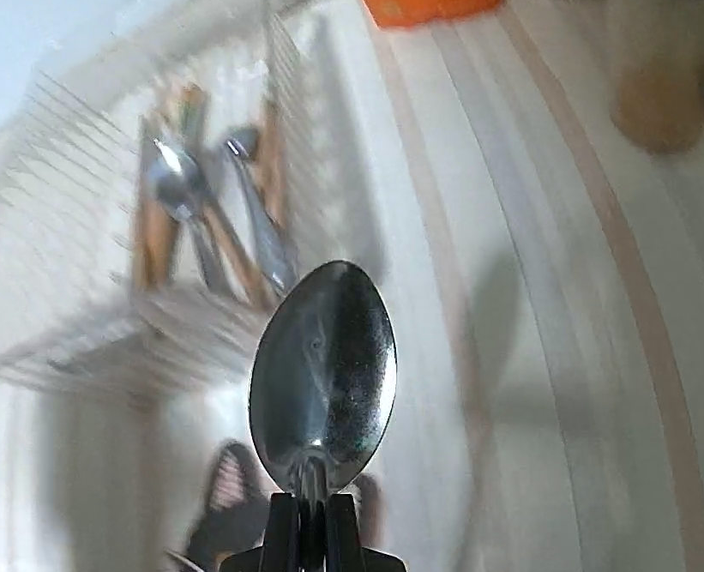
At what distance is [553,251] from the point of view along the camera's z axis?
0.234 m

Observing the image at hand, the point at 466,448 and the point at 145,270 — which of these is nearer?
the point at 466,448

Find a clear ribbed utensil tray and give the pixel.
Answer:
(57,324)

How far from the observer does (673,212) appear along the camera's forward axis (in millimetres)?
220

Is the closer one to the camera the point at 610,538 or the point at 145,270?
the point at 610,538

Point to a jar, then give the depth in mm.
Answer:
(662, 41), 176 mm

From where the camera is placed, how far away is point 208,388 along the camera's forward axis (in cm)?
26.9

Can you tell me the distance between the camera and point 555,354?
0.215m

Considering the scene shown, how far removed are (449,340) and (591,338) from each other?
0.063 meters

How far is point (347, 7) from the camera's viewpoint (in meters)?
0.367

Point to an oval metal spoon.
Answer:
(323,367)

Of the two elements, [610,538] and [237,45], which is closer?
[610,538]

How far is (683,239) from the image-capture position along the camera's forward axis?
213 mm

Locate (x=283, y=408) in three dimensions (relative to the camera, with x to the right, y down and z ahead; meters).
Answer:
(-0.016, 0.029, 0.125)

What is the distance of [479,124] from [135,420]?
25.4cm

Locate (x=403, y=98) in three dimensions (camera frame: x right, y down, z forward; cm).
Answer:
(3.2, -11.3, 30.6)

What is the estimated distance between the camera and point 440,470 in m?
0.212

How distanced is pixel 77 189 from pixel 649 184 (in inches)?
13.74

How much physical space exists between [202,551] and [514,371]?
0.567 feet

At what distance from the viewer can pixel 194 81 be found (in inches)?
15.52
